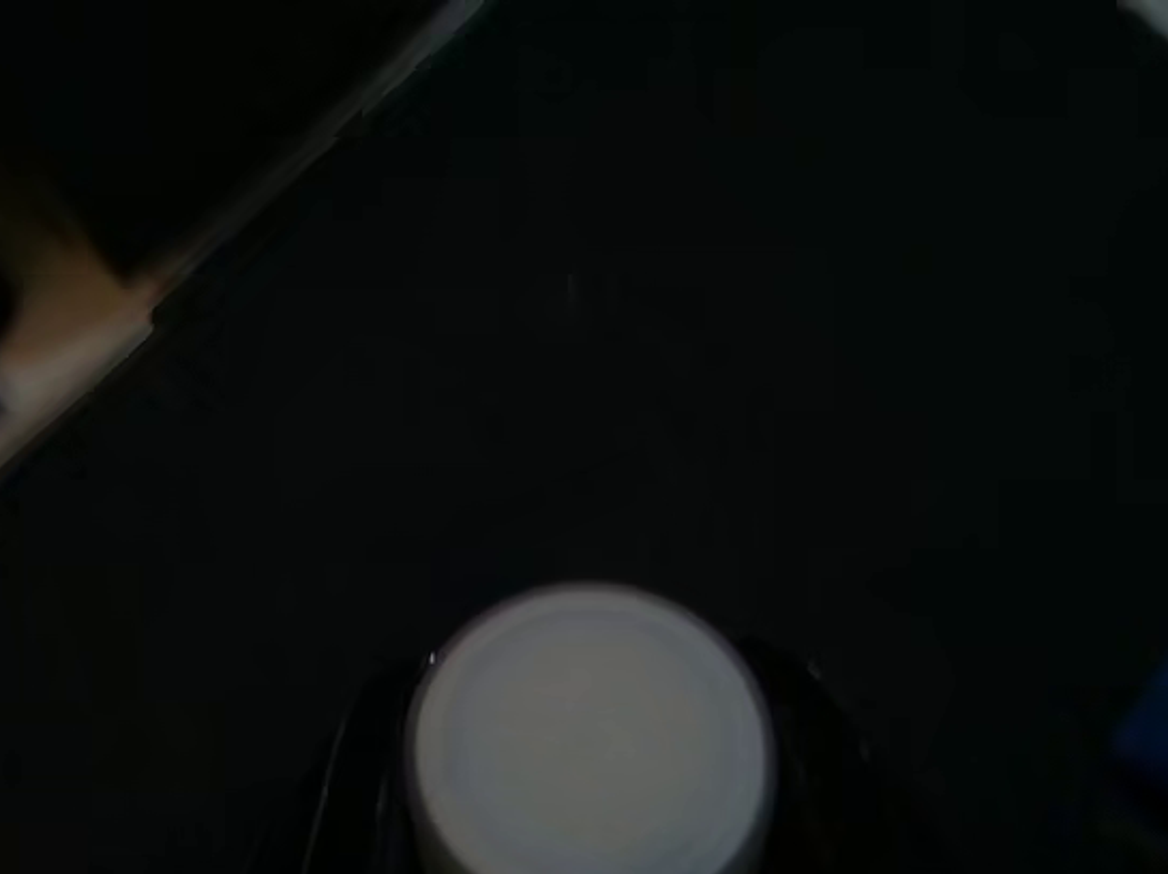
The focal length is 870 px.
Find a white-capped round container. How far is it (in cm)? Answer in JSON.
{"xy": [592, 759], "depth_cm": 7.4}
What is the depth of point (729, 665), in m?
0.079
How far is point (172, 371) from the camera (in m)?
0.663
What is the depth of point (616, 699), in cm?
7.7
